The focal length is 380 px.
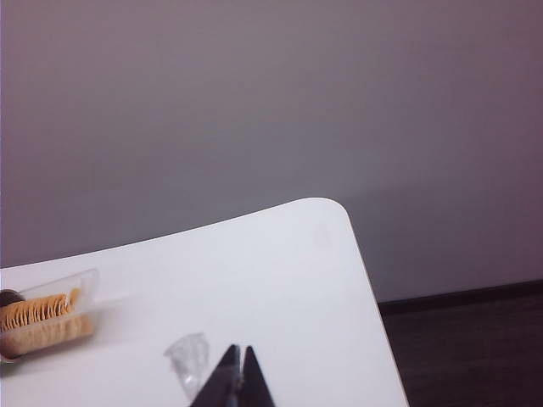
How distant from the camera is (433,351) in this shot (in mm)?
1047

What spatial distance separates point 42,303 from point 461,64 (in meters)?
0.742

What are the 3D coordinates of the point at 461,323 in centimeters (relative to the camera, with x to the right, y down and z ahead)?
(52.1, 34.2, 109.4)

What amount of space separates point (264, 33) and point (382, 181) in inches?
16.01

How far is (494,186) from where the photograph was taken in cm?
87.9

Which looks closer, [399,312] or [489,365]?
[489,365]

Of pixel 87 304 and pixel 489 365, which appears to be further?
pixel 489 365

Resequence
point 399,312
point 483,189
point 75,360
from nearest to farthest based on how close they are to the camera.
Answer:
point 75,360, point 483,189, point 399,312

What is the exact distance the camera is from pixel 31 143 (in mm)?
792

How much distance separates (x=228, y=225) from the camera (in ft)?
1.595

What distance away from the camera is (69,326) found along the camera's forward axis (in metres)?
0.373

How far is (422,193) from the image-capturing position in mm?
888

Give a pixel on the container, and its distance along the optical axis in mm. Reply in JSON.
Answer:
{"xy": [53, 312], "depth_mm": 373}

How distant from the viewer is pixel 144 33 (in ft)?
2.209

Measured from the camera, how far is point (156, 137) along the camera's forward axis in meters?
0.790

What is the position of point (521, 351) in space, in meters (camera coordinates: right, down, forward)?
(0.634, 0.387, 1.000)

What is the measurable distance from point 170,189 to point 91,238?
25.4cm

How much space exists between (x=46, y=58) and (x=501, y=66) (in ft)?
2.704
